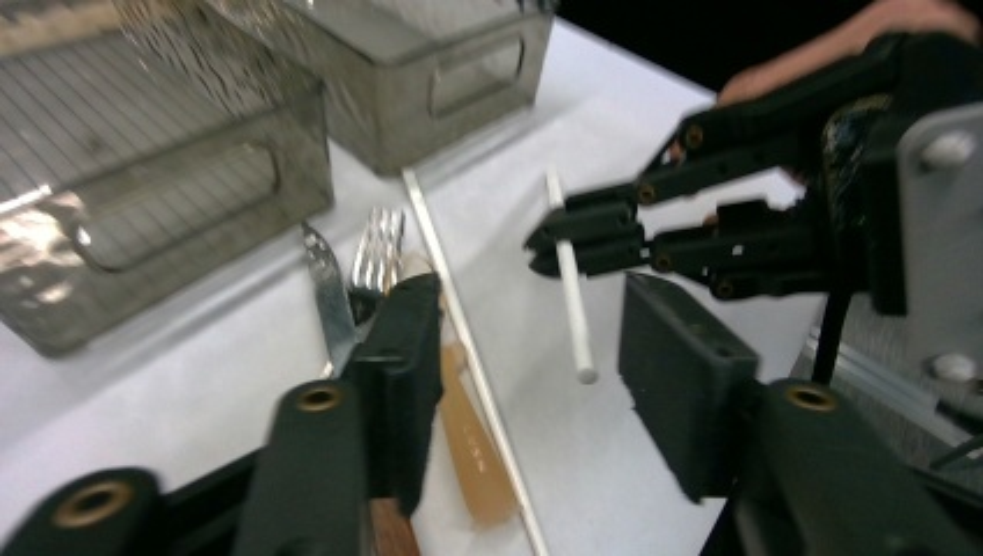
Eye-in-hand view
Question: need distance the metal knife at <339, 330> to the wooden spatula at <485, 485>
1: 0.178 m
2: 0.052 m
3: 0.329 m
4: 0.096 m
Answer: 4: 0.096 m

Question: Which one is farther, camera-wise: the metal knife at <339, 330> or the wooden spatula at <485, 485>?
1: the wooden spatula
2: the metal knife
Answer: 2: the metal knife

